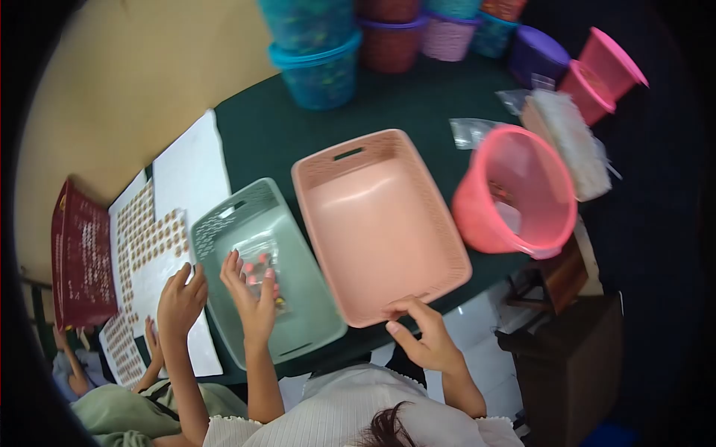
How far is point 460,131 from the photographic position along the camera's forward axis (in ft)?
1.631

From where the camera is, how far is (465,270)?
0.347 metres

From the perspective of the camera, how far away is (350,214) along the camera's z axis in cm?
45.9

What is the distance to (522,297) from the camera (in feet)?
3.385

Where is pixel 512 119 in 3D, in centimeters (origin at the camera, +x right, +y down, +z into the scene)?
(46.7, -30.4, 56.0)

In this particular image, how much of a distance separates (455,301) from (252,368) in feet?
1.218

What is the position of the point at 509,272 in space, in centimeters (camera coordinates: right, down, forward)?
(81.5, 31.4, 106.3)

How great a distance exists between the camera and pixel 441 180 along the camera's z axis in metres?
0.648

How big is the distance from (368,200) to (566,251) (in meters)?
0.907

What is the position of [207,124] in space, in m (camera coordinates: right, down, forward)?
(-0.491, -0.289, 0.554)

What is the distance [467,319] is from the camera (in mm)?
1138

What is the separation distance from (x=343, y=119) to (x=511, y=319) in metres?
1.341

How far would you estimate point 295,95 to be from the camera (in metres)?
0.494

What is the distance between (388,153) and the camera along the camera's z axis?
47.1 centimetres

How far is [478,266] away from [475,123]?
357 millimetres

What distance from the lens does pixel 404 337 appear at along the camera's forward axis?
0.758 ft
